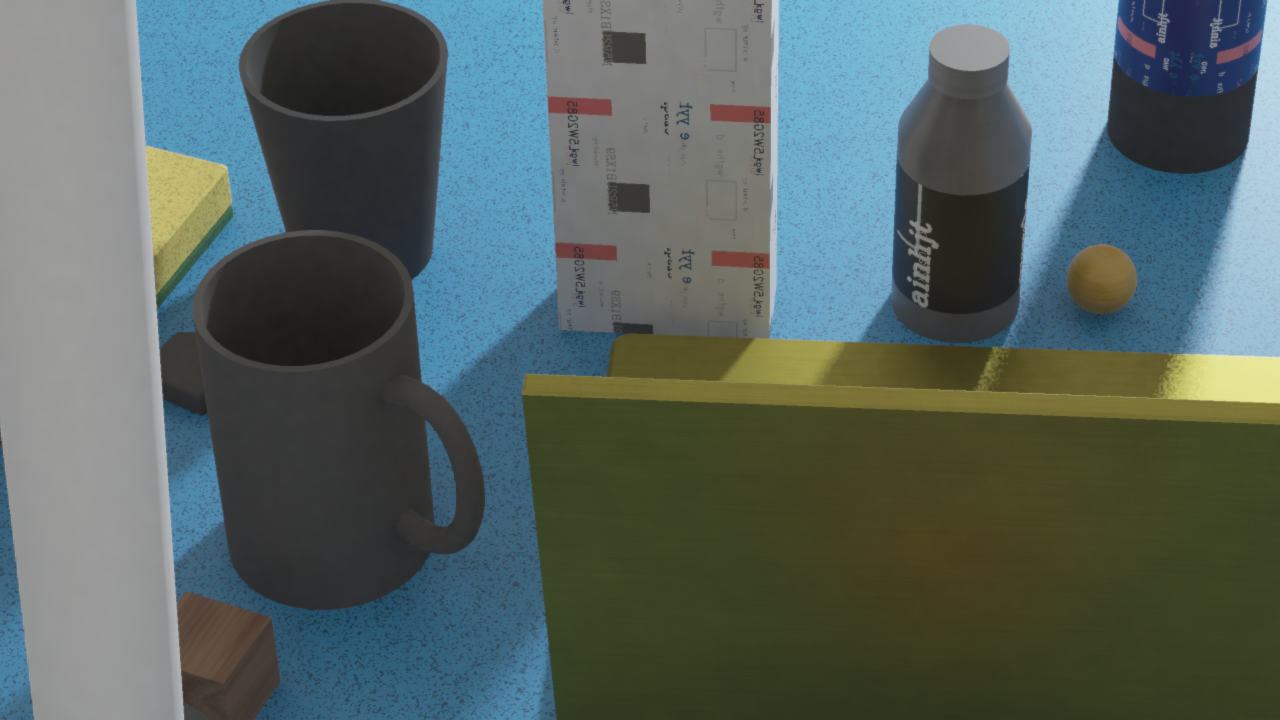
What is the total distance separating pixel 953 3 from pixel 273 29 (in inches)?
13.08

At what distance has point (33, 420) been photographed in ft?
2.460

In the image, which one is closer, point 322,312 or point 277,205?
point 322,312

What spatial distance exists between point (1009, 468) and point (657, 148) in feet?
0.939

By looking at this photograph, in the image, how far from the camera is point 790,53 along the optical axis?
1.377 metres

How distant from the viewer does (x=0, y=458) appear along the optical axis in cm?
119.0

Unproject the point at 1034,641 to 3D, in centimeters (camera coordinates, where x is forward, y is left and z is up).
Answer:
(100.1, -12.6, -9.0)

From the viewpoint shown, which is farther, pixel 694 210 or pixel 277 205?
pixel 277 205

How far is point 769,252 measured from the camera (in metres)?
1.200

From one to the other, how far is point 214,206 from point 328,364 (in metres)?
0.244

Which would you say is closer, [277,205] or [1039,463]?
[1039,463]

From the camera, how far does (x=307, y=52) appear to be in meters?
1.252

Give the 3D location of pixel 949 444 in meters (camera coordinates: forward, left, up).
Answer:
(0.924, -0.091, -0.025)

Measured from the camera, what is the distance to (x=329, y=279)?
1118mm

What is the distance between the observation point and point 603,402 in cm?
92.1

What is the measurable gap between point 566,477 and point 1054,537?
150 mm

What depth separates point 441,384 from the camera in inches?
47.87
